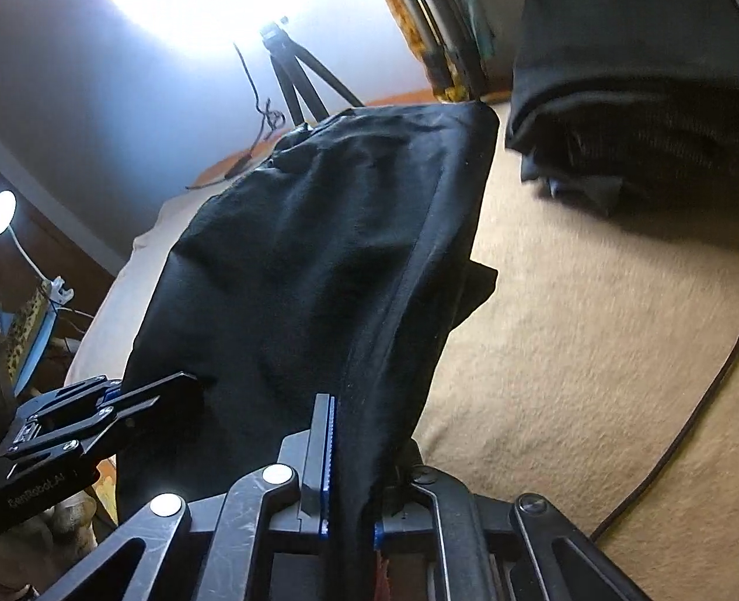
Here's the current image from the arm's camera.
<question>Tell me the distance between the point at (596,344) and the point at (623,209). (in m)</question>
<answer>Around 0.112m, point to point.</answer>
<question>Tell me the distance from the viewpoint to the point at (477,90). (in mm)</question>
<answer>364mm from the camera.</answer>
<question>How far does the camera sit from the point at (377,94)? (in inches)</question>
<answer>18.6in, roughly.</answer>
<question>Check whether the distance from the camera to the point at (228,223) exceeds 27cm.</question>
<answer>no</answer>
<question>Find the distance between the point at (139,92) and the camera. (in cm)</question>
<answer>Close to 52.4cm.</answer>
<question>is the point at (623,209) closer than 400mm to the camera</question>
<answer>yes</answer>
